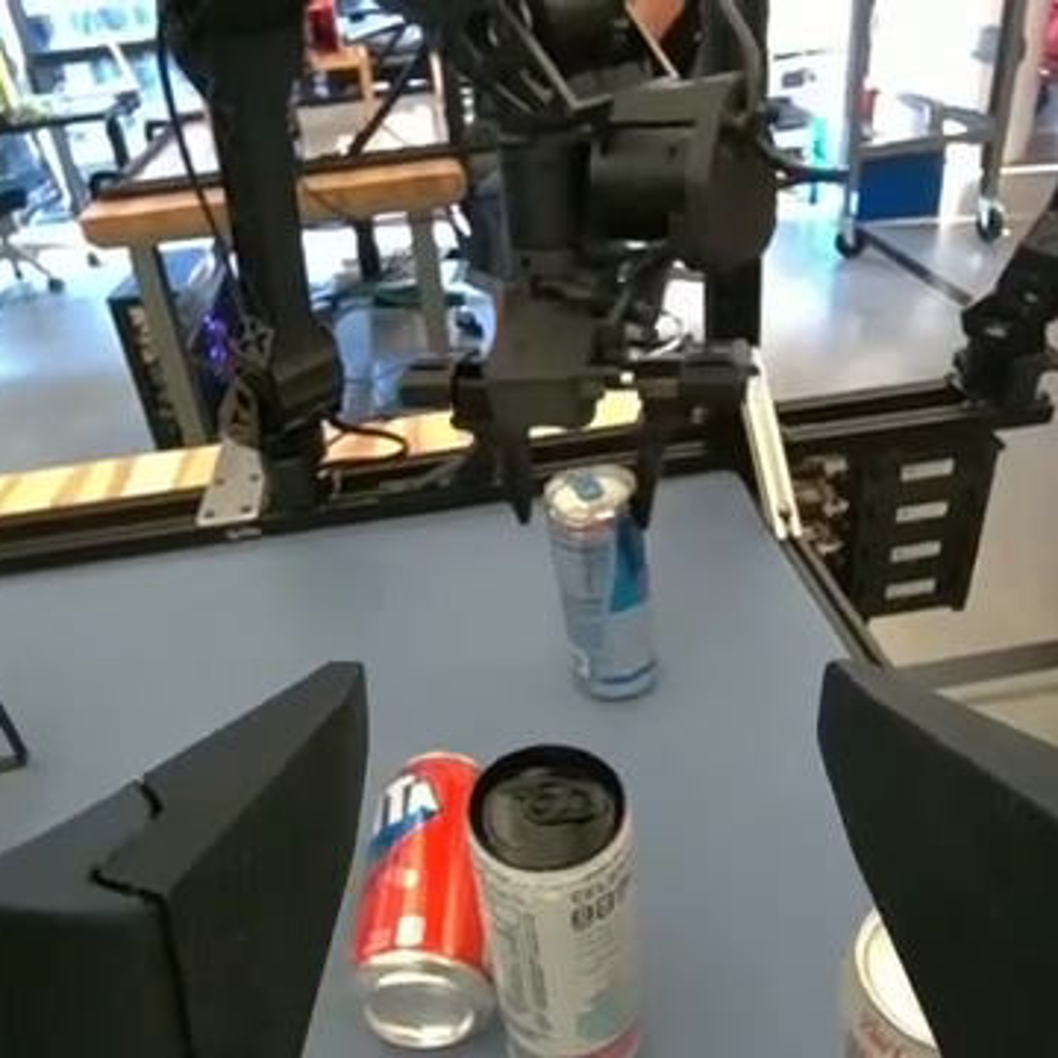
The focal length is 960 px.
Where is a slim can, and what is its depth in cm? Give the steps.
Location: (551, 833)
Edge pixels: (482, 908), (632, 898)
Apparent span = sqrt((632 - 482)^2 + (908 - 898)^2) = 150 px
True span ≈ 5.0 cm
Distance = focal length * true span / apparent span = 960 * 5.0 / 150 = 32.0 cm
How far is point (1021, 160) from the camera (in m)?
3.511
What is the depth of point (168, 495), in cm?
78.0
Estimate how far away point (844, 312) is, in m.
2.937
